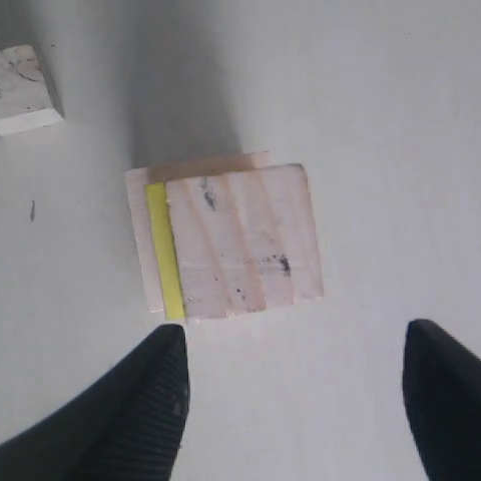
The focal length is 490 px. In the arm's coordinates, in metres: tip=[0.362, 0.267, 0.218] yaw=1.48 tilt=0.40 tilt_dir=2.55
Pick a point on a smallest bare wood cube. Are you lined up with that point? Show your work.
Smallest bare wood cube: pixel (12, 88)
Where the gripper would land: (259, 313)
Offset right in the image ≈ -0.130 m
Offset up in the image ≈ 0.110 m
Image right, in the arm's axes = (cos(yaw), sin(yaw)) = (cos(1.48), sin(1.48)) = (0.091, 0.996)
Image up, in the arm's axes = (-sin(yaw), cos(yaw)) = (-0.996, 0.091)
Move = offset right * image right + offset up * image up = -0.130 * (0.091, 0.996) + 0.110 * (-0.996, 0.091) = (-0.121, -0.119) m
New position = tip + move = (0.362, 0.267) + (-0.121, -0.119) = (0.241, 0.148) m
Distance to move = sqrt((-0.121)^2 + (-0.119)^2) = 0.170 m
Lined up (within 0.02 m)? 0.170 >= 0.02, so no
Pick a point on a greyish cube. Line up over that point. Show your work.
Greyish cube: pixel (244, 241)
Where the gripper would land: (259, 313)
Offset right in the image ≈ -0.005 m
Offset up in the image ≈ 0.026 m
Image right, in the arm's axes = (cos(yaw), sin(yaw)) = (cos(1.48), sin(1.48)) = (0.091, 0.996)
Image up, in the arm's axes = (-sin(yaw), cos(yaw)) = (-0.996, 0.091)
Move = offset right * image right + offset up * image up = -0.005 * (0.091, 0.996) + 0.026 * (-0.996, 0.091) = (-0.026, -0.003) m
New position = tip + move = (0.362, 0.267) + (-0.026, -0.003) = (0.336, 0.264) m
Distance to move = sqrt((-0.026)^2 + (-0.003)^2) = 0.026 m
Lined up already (within 0.02 m)? 0.026 >= 0.02, so no
